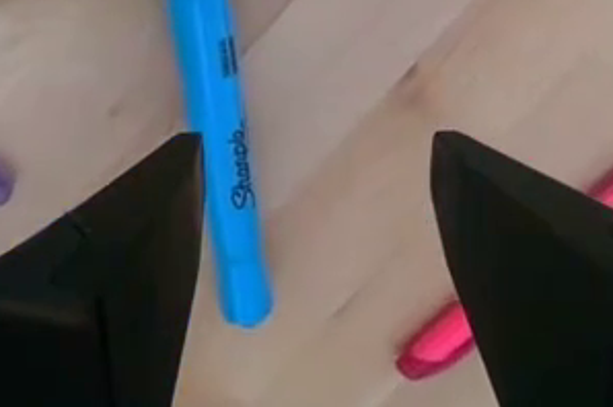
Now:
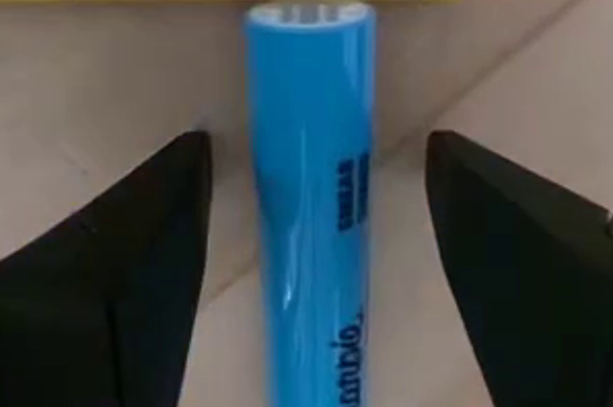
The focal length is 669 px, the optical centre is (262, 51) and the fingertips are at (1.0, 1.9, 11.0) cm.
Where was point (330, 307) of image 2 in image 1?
[224, 122]
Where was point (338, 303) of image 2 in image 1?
[229, 119]
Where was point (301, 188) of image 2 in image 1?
[201, 58]
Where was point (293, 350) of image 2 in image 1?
[209, 150]
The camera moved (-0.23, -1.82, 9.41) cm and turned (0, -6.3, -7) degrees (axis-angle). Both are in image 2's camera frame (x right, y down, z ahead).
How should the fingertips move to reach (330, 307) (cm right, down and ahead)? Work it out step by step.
Same point in image 1: (224, 122)
Lens distortion: small
Corrected for the turn = (224, 122) rotated by (0, 6.3, 7) degrees = (289, 121)
Shift in y = 121 - 307 = -186 px
Pixels from centre = 121 - 51 = 70 px
Depth = (focal length · move down - pixels from centre · move ahead) / shift = (669 · (-1.82) - 70 · 9.41) / (-186) = (-1217.58 - 658.7) / (-186) = -1876.28 / (-186) = 10.1 cm
Right of the camera = (x - centre x) · depth / focal length = (330 - 262) · 10.1 / 669 = 1.0 cm
Down from the camera = (y - centre y) · depth / focal length = (307 - 51) · 10.1 / 669 = 3.9 cm
From the fingertips = (right, down, depth) - fingertips = (1.0, 3.9, 10.1) - (1.0, 1.9, 11.0) = (0.0, 2.0, -0.9) cm
Between the fingers? maybe
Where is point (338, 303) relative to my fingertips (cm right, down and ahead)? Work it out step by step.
Same point in image 1: (229, 119)
Lens distortion: small
Corrected for the turn = (229, 119) rotated by (0, 6.3, 7) degrees = (294, 119)
Shift in y = 119 - 303 = -184 px
Pixels from centre = 119 - 51 = 68 px
Depth = (focal length · move down - pixels from centre · move ahead) / shift = (669 · (-1.82) - 68 · 9.41) / (-184) = (-1217.58 - 639.88) / (-184) = -1857.46 / (-184) = 10.1 cm
Right of the camera = (x - centre x) · depth / focal length = (338 - 262) · 10.1 / 669 = 1.1 cm
Down from the camera = (y - centre y) · depth / focal length = (303 - 51) · 10.1 / 669 = 3.8 cm
From the fingertips = (right, down, depth) - fingertips = (1.1, 3.8, 10.1) - (1.0, 1.9, 11.0) = (0.1, 1.9, -0.9) cm
Between the fingers? maybe
